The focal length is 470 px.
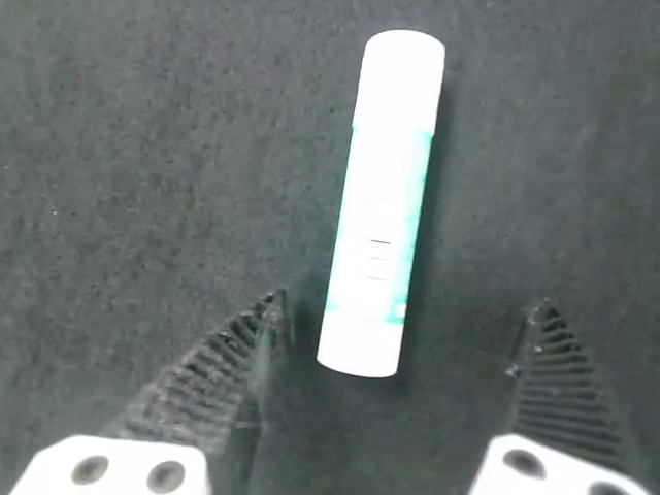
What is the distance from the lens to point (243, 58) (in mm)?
160

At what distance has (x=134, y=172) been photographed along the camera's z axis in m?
0.16

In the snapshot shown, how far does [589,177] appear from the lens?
14.8 centimetres

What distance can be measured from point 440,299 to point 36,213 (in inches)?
5.52

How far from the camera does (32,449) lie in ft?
0.51

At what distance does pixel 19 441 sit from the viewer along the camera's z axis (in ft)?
0.51

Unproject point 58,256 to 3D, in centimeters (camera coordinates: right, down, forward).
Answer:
(-9.0, 0.5, 16.0)

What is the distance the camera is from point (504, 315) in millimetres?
148

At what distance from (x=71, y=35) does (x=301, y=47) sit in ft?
0.27

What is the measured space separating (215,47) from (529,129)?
0.11 meters

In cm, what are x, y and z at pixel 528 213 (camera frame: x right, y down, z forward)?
(6.6, -0.9, 15.0)

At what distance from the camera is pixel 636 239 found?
0.470 feet

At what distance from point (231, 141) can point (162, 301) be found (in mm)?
58

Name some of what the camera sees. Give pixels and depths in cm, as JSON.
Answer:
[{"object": "white-green glue stick", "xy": [381, 207], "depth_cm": 13.4}]

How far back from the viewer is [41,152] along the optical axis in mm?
163
